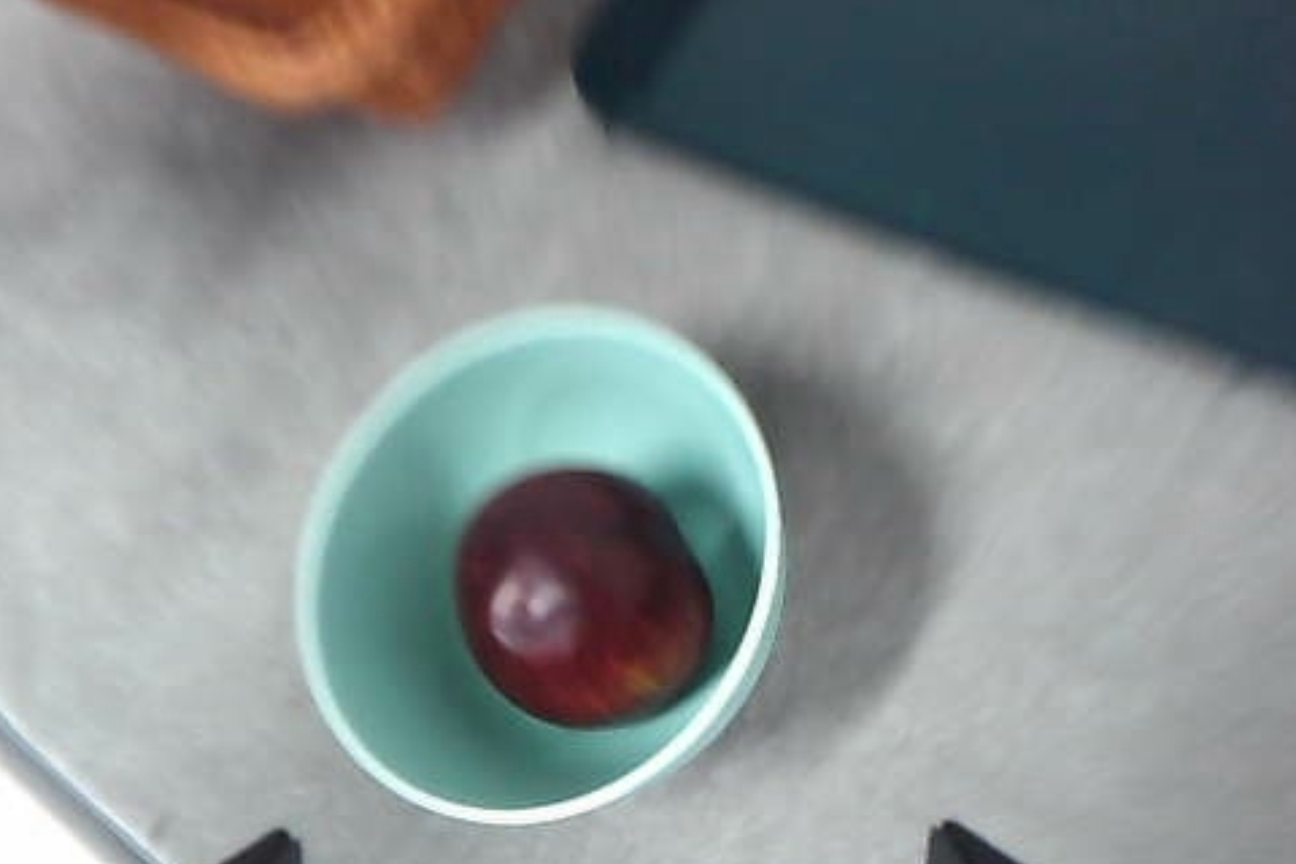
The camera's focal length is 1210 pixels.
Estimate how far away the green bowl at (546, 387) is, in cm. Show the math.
True size ~ 12.7 cm
Edges: (538, 309), (538, 822)
Size in pixels = 822 - 309 = 513 px
Depth = focal length * true size / size in pixels = 1210 * 12.7 / 513 = 30.0 cm
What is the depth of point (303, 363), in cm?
39.0
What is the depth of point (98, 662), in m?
0.386
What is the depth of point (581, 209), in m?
0.364
